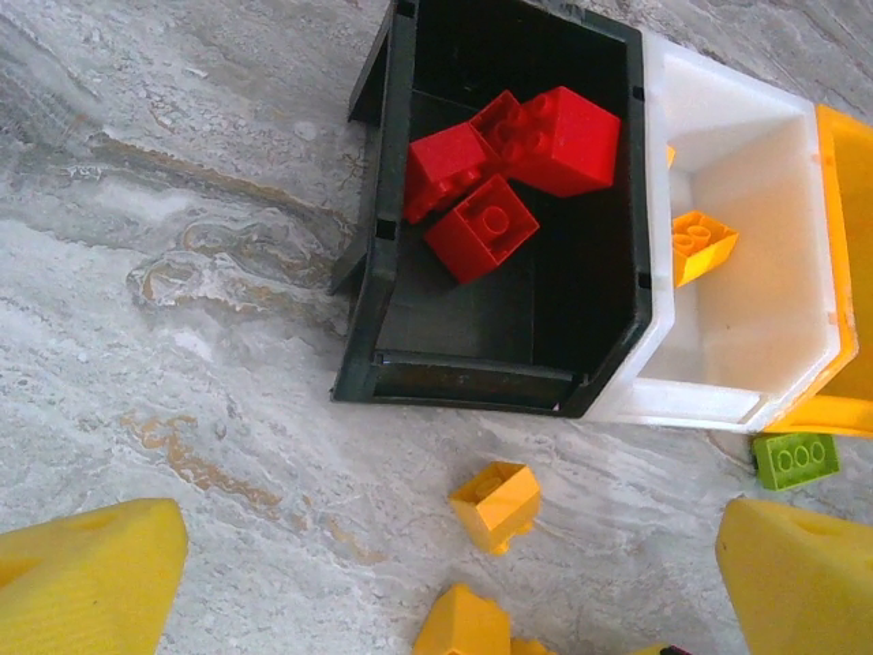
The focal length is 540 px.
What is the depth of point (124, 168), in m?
0.226
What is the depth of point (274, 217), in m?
0.248
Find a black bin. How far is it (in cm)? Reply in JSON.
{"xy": [479, 370], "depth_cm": 22.4}
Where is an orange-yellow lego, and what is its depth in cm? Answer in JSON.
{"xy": [498, 502], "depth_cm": 23.3}
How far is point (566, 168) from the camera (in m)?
0.227
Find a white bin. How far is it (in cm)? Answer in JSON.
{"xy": [709, 396], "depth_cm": 27.4}
